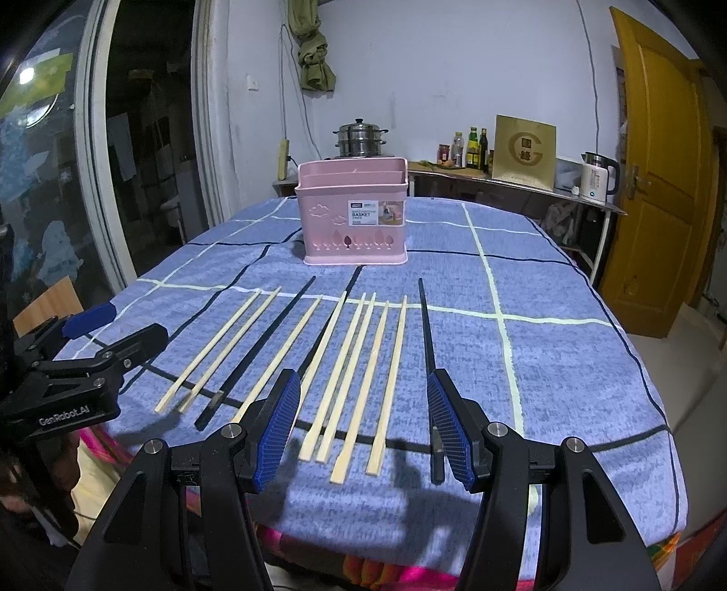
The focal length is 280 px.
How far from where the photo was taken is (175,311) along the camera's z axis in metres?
0.30

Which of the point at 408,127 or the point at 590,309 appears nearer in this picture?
the point at 590,309

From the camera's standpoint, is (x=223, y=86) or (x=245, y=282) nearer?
(x=245, y=282)

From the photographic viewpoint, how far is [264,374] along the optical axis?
8.42 inches

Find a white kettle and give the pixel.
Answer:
(598, 176)

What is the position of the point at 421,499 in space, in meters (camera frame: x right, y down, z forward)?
(0.030, 0.098, 0.114)

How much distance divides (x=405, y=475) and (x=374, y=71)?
6.291 ft

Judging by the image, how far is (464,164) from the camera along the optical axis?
4.603 feet

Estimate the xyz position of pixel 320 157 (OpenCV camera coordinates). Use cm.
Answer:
(-28.2, -100.6, 170.6)

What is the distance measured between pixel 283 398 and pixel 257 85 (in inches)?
62.44

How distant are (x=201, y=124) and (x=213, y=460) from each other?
1516mm

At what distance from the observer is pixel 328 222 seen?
1.165 ft

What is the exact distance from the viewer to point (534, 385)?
18.6 centimetres

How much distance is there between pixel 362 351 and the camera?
236 millimetres

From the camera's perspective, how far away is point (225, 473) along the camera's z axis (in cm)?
5.6

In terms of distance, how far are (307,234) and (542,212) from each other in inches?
60.36

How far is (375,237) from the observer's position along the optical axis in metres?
0.36

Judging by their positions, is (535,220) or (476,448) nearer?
(476,448)
